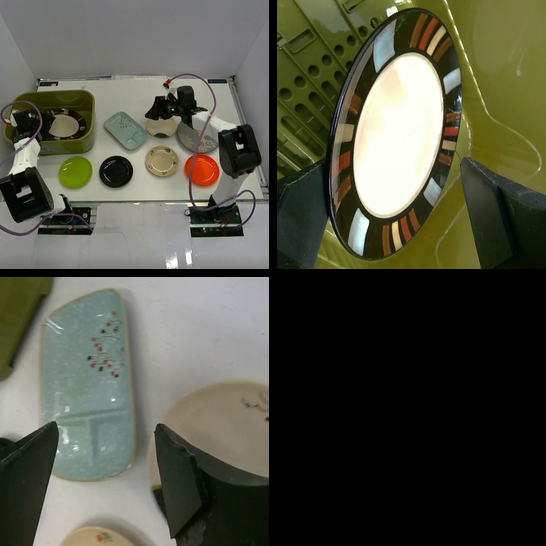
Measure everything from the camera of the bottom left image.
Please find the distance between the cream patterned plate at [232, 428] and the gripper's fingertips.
5.0 inches

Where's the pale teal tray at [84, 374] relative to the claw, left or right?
left

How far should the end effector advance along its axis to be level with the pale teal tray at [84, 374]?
5.4 inches

